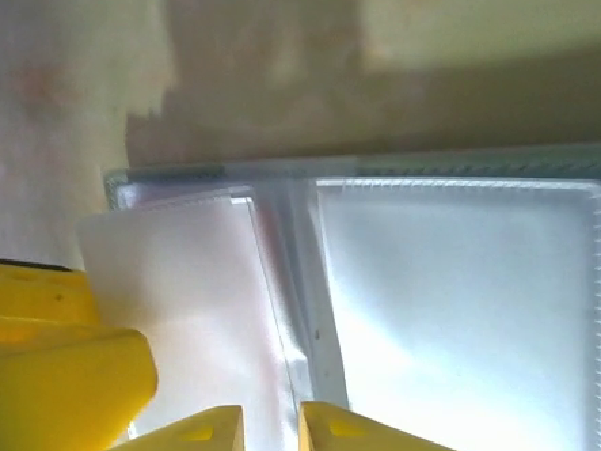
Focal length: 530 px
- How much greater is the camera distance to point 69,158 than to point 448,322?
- 10.5 cm
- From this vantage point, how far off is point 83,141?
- 19.1 cm
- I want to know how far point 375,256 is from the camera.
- 10.6 cm
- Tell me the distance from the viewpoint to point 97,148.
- 18.6 cm
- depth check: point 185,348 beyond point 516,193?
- yes
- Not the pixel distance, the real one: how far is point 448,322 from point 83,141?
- 15.0 cm
